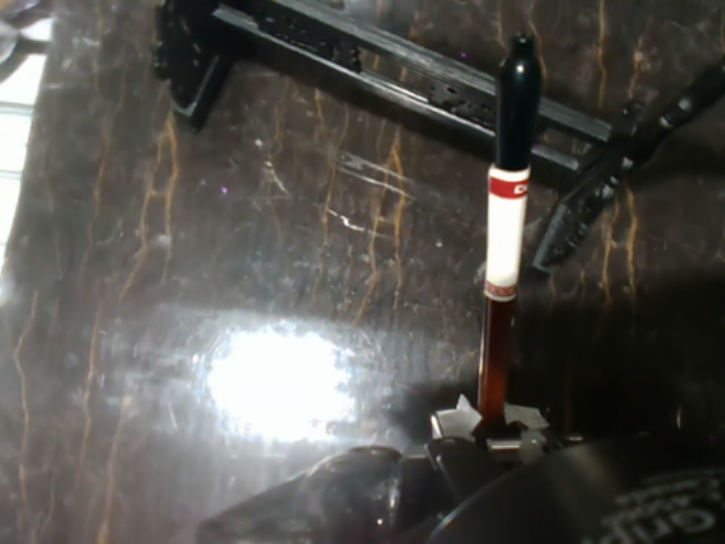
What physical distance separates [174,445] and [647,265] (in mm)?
314

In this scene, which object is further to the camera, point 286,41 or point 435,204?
point 435,204

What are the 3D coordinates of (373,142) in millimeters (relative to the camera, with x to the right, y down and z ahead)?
(7, -84, 443)

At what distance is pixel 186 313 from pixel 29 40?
0.212 metres

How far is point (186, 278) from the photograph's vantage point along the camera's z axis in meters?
0.433

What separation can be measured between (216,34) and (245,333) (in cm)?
18.1

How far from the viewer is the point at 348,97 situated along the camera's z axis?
0.448 meters

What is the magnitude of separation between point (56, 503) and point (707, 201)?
444 mm

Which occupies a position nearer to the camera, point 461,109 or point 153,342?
point 461,109

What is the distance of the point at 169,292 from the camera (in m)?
0.432

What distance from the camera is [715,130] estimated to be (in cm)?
44.1

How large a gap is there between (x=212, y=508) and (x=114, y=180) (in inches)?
8.44

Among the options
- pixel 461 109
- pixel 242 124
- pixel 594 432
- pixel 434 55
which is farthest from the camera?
pixel 242 124

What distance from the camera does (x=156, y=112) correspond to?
44.8 centimetres

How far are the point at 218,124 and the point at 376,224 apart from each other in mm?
122

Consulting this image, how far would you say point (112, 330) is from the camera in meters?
0.429

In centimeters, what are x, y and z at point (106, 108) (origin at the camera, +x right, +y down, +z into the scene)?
(-16.6, -10.6, 44.9)

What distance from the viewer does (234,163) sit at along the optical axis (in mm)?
443

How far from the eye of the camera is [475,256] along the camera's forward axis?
43.2 centimetres

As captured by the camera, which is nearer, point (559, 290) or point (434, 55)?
point (434, 55)

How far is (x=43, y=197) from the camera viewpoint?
441 mm

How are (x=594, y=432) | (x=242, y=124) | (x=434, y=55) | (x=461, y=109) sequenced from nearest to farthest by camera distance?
(x=434, y=55) < (x=461, y=109) < (x=594, y=432) < (x=242, y=124)

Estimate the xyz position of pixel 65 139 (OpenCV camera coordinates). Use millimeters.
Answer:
(-192, -85, 446)
